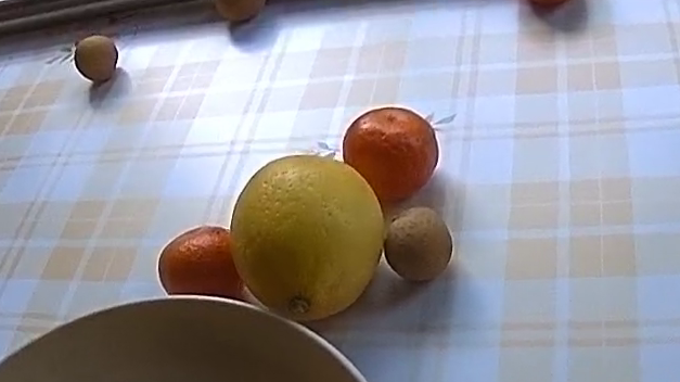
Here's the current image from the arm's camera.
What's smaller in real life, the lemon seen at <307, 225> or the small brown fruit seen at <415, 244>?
the small brown fruit

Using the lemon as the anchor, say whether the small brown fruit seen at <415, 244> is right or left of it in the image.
right

